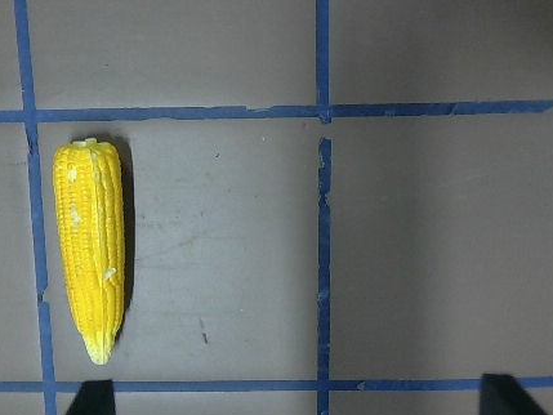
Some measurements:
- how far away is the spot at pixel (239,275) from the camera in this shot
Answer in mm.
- 512 mm.
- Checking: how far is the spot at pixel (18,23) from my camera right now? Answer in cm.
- 45.9 cm.
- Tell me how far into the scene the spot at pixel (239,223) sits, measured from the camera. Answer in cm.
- 50.2 cm.
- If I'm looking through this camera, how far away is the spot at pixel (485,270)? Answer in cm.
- 51.7 cm.
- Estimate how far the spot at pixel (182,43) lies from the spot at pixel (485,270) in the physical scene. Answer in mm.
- 314 mm.
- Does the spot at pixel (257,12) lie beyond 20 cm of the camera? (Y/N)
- Y.
